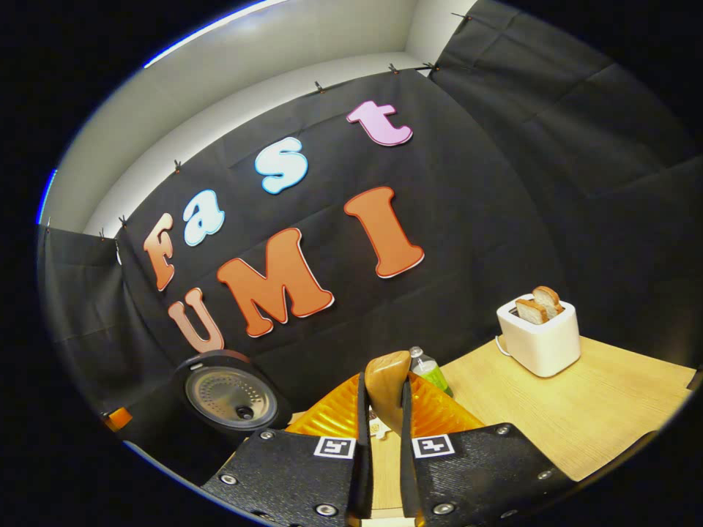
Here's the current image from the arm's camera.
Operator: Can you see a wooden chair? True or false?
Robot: False.
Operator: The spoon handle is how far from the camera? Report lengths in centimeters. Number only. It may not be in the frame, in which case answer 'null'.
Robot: 11.5
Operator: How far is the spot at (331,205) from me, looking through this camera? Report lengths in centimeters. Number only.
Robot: 73.8
